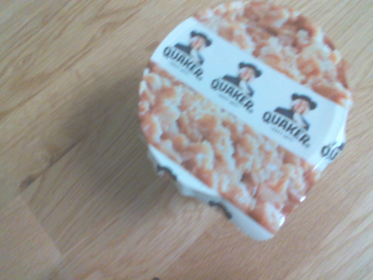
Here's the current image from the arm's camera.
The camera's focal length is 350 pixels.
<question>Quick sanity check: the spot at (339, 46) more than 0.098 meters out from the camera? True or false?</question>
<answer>true</answer>
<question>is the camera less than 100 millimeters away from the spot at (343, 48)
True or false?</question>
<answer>false</answer>
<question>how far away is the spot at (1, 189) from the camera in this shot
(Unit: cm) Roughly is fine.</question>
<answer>around 24 centimeters</answer>
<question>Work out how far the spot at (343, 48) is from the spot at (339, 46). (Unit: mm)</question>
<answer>around 3 millimeters</answer>
